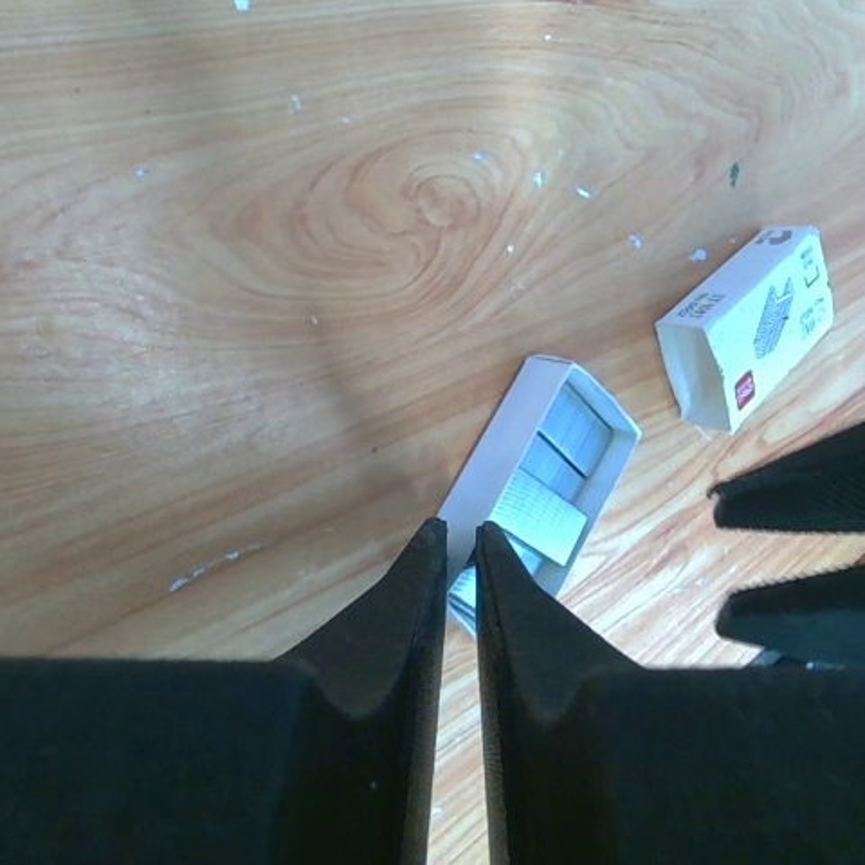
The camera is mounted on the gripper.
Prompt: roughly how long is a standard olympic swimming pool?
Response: 50 metres

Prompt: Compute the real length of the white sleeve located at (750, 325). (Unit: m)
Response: 0.058 m

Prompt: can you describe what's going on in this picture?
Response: dark gripper fingers reach in over a wood-grain surface, close to a small open white tray holding silvery staple strips. a printed white box sleeve lies off to one side, and little pale flecks are scattered around. another pair of dark tips pokes in from the edge of the view.

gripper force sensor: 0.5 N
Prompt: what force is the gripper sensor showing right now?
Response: the gripper force sensor reads 0.5 N.

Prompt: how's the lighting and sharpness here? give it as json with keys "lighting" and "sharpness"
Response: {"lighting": "bright", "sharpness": "slightly soft"}

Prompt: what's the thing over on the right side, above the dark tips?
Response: a small white printed cardboard box sleeve

